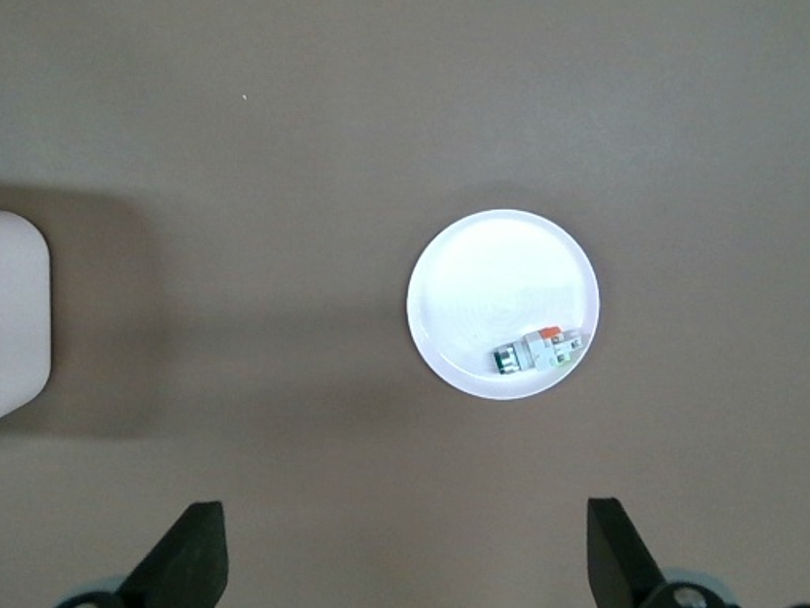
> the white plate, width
185 mm.
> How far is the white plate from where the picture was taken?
603 mm.
